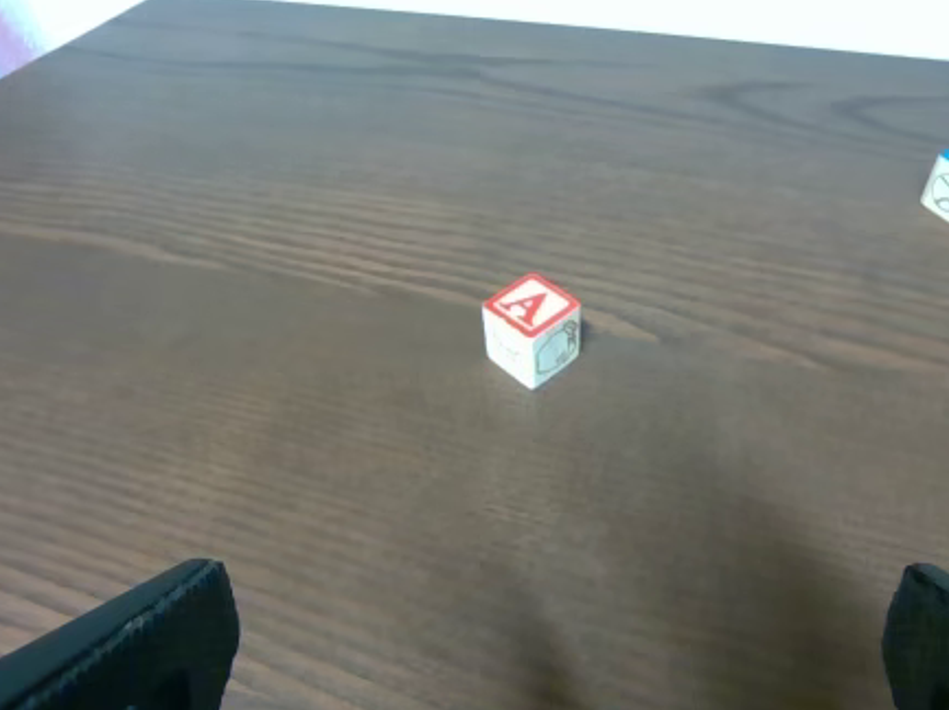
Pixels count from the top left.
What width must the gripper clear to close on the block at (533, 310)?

4.2 centimeters

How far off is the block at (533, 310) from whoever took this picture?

28.8 centimeters

